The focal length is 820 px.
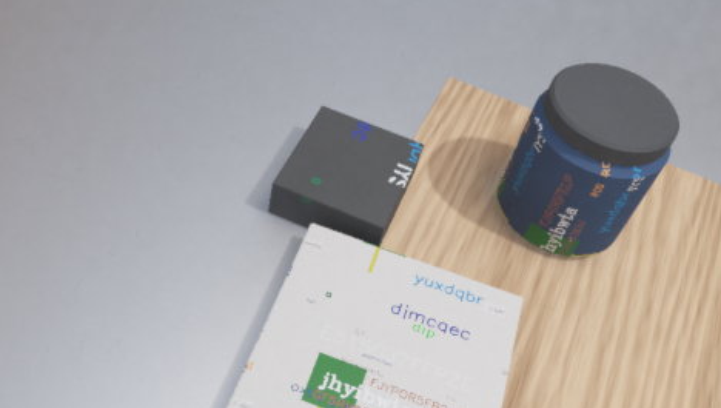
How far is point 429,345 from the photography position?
17.94 inches

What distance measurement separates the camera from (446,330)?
0.465 m

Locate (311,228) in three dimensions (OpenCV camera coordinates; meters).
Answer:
(-0.030, 0.015, 0.495)

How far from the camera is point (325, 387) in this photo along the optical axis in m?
0.427

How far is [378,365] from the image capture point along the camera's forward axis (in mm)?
441

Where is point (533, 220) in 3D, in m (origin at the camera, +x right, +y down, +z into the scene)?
(0.107, 0.011, 0.524)

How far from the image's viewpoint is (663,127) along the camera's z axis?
48.5cm

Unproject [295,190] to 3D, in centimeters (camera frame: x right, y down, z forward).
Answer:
(-4.0, -0.8, 49.8)

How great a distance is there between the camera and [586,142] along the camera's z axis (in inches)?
18.60

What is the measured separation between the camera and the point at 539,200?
51.2cm

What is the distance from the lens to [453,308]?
0.475 meters

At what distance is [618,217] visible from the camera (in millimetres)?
512
